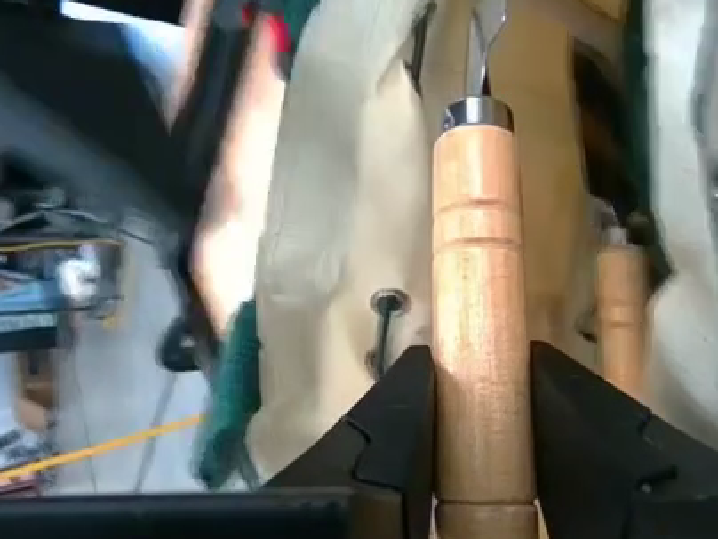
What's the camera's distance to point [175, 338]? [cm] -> 58.9
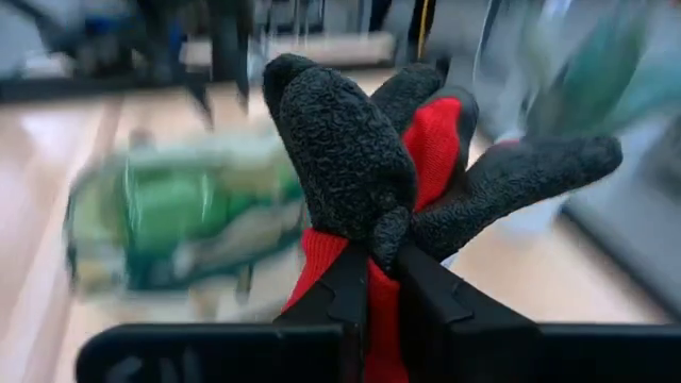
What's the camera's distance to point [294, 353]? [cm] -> 3.5
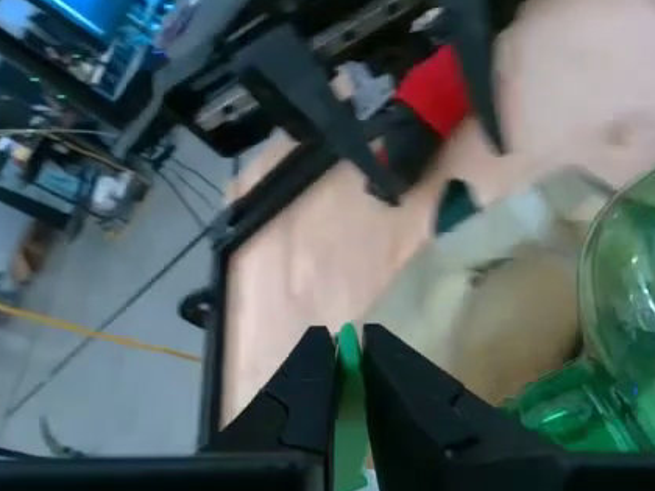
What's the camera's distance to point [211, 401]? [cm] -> 57.0
